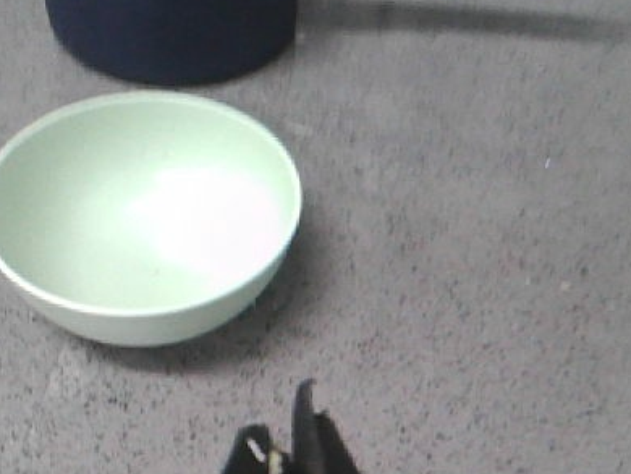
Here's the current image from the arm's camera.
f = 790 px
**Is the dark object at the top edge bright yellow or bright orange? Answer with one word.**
Neither.

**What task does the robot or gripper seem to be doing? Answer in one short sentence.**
It may be about to handle the bowl or put something in it, but the exact task isn't clear.

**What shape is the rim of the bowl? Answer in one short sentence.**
The bowl's rim is round.

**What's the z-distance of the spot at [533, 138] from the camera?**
18.2 in.

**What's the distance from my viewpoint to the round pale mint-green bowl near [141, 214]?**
15.5 in.

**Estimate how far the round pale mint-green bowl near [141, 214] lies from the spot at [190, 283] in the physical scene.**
1.9 in.

